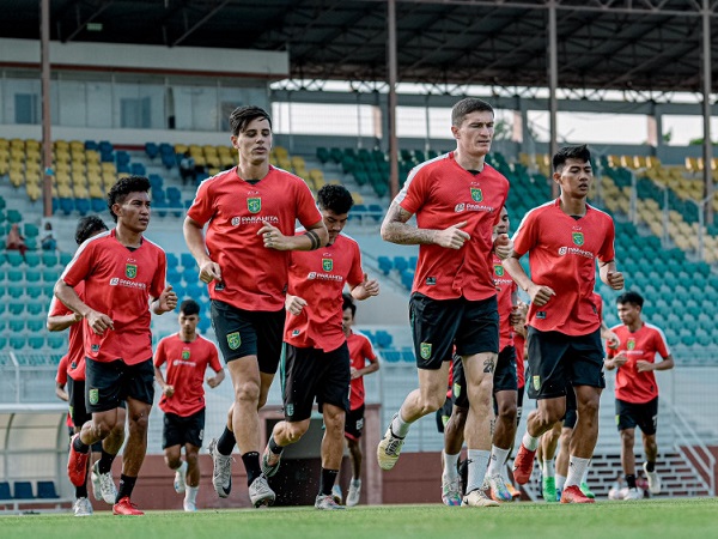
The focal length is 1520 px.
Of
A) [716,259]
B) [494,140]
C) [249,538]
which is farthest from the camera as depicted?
[494,140]

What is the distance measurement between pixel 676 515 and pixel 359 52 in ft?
124

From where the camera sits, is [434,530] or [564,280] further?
[564,280]

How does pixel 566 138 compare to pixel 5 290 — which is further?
pixel 566 138

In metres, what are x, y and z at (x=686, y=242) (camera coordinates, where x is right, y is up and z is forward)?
(8.36, 0.69, 38.91)

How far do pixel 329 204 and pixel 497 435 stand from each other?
106 inches

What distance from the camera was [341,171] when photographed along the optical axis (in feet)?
137

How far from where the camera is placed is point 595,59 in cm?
4806

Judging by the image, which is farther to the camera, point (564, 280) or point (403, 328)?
point (403, 328)

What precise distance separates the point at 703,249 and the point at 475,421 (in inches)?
1132

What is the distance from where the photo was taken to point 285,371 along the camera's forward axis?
42.9 feet

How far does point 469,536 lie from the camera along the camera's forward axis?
680 cm

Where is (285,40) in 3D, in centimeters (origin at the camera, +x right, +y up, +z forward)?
(-211, 656, 4359)

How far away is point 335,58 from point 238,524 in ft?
126

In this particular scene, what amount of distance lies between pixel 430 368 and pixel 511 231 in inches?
1013

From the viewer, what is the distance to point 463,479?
15227mm

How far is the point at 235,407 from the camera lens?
1068 cm

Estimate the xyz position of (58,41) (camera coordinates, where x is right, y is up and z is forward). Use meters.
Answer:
(-8.09, 6.13, 40.97)

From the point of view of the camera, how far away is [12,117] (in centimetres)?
4069

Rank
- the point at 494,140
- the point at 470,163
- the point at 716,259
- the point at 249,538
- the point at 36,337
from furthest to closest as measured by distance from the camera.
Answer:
1. the point at 494,140
2. the point at 716,259
3. the point at 36,337
4. the point at 470,163
5. the point at 249,538

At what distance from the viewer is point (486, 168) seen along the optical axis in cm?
1125

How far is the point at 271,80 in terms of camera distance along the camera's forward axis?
44344mm

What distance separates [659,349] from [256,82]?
86.0 feet
